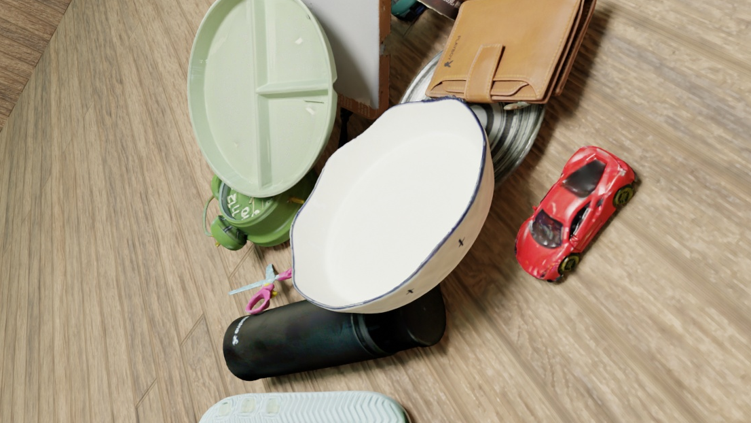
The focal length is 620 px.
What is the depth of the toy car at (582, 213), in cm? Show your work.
Edge pixels: (617, 157), (525, 272)
Actual size: about 10.8 cm
Size in pixels = sqrt((617 - 525)^2 + (272 - 157)^2) = 147 px
Depth = focal length * actual size / size in pixels = 620 * 10.8 / 147 = 45.6 cm
